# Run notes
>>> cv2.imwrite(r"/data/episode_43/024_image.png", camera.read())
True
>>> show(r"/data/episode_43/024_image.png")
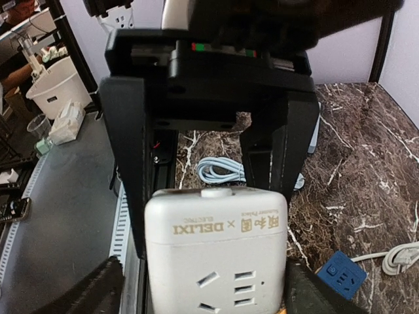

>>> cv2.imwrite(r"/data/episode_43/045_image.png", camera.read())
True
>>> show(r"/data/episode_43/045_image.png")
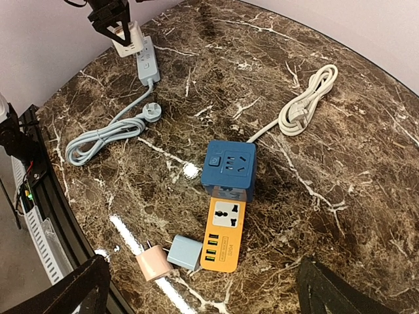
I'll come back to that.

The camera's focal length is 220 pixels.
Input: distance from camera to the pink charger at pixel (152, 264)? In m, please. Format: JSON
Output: {"estimate_m": 0.286}
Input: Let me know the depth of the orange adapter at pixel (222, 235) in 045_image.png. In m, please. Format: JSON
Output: {"estimate_m": 0.284}
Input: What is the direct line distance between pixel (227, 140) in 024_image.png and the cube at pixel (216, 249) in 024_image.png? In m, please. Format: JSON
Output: {"estimate_m": 0.470}
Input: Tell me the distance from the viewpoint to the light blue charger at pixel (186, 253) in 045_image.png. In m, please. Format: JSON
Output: {"estimate_m": 0.286}
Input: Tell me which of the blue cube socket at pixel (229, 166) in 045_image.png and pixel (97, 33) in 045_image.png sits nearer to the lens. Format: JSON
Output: {"estimate": "blue cube socket at pixel (229, 166) in 045_image.png"}
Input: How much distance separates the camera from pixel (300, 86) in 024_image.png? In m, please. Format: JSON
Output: {"estimate_m": 0.094}
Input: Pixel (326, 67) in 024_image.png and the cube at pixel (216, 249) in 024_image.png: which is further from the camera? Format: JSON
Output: {"estimate": "pixel (326, 67) in 024_image.png"}
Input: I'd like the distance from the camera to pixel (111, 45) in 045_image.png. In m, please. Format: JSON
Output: {"estimate_m": 0.594}
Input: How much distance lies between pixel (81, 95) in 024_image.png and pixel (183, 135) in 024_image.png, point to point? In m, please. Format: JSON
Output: {"estimate_m": 0.445}
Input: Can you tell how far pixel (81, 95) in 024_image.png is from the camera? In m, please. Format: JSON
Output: {"estimate_m": 0.711}
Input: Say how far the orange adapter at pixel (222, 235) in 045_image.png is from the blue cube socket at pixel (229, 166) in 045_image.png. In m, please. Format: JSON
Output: {"estimate_m": 0.096}
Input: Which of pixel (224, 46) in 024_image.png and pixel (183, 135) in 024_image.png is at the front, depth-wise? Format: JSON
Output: {"estimate": "pixel (224, 46) in 024_image.png"}
